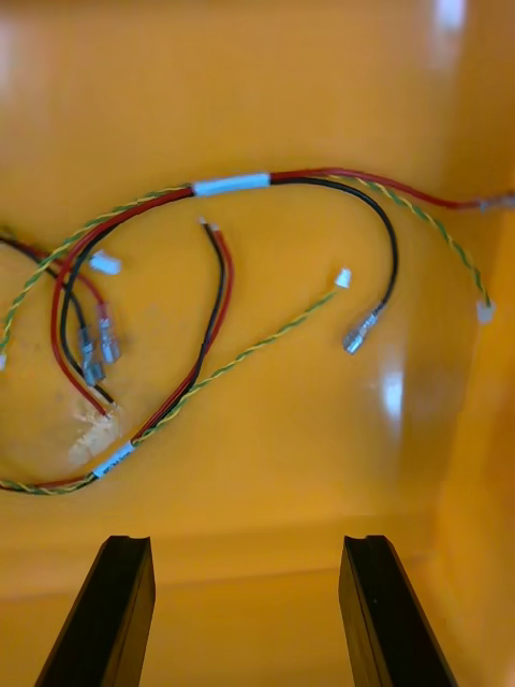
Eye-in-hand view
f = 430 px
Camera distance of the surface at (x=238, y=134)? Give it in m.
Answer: Around 0.126 m
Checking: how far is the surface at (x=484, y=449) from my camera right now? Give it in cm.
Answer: Around 17.5 cm
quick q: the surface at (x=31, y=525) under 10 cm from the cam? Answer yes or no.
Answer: No
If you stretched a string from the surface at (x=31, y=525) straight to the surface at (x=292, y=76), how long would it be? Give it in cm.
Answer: Around 22.0 cm
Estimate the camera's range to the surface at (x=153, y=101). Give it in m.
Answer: Around 0.121 m
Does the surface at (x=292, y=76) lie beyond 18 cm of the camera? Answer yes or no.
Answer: No
